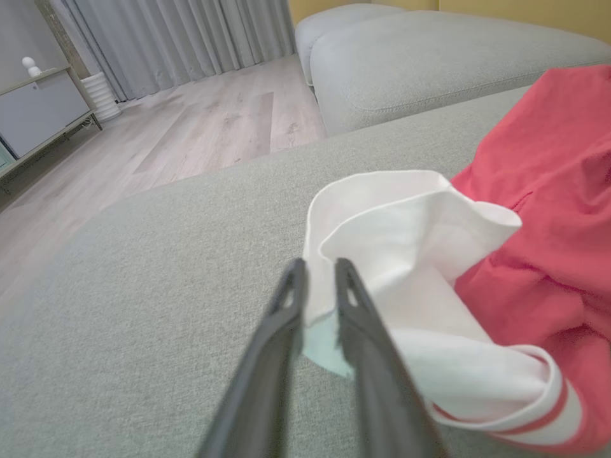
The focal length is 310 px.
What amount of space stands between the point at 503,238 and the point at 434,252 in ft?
0.086

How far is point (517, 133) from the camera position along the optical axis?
0.682 ft

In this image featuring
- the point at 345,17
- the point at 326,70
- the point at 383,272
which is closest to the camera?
the point at 383,272

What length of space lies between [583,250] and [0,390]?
1.232 feet

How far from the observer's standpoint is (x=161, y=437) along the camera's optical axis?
0.523 ft

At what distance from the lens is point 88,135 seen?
2.557 m

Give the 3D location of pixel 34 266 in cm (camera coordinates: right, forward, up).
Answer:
(-98.9, 113.6, -13.5)

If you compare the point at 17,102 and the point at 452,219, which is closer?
the point at 452,219

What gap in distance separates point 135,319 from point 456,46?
0.776 meters

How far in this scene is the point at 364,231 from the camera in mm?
105

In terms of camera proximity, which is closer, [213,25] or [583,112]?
[583,112]

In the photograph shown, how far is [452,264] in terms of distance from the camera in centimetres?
12.2

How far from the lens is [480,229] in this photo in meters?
0.113

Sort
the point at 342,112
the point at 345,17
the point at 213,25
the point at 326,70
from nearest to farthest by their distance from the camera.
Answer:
the point at 342,112 → the point at 326,70 → the point at 345,17 → the point at 213,25

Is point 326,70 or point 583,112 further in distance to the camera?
point 326,70

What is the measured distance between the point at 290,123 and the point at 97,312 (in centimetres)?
152.2

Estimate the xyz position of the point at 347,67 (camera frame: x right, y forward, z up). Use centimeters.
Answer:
(10.8, 80.2, 41.4)

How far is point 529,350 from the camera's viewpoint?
0.100 m

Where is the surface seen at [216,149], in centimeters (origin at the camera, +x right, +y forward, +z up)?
(-44.3, 159.2, 39.9)

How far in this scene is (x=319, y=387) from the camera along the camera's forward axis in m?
0.157

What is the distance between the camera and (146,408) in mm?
173

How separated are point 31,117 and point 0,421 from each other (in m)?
2.442

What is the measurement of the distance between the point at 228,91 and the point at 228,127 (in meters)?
0.965
